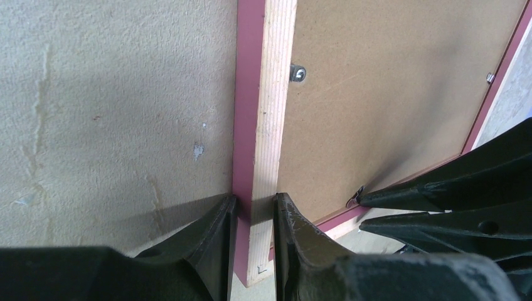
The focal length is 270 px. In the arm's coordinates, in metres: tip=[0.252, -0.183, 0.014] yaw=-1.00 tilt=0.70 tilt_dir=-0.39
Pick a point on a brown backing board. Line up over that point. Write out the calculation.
Brown backing board: pixel (398, 58)
Spot straight below the gripper: (255, 198)
Offset right in the image: about 0.113 m
Offset up in the image: about 0.067 m
Image right, in the arm's axes = (cos(yaw), sin(yaw)) = (cos(-1.00), sin(-1.00)) = (0.540, -0.841)
Image up, in the arm's axes = (-sin(yaw), cos(yaw)) = (0.841, 0.540)
Move = offset right * image right + offset up * image up = 0.113 * (0.540, -0.841) + 0.067 * (0.841, 0.540) = (0.117, -0.059) m
Target = tip + move = (0.252, -0.183) + (0.117, -0.059) = (0.369, -0.242) m
Distance to move = sqrt(0.117^2 + (-0.059)^2) = 0.131 m
Lined up to begin with (within 0.02 m)? 0.131 >= 0.02, so no
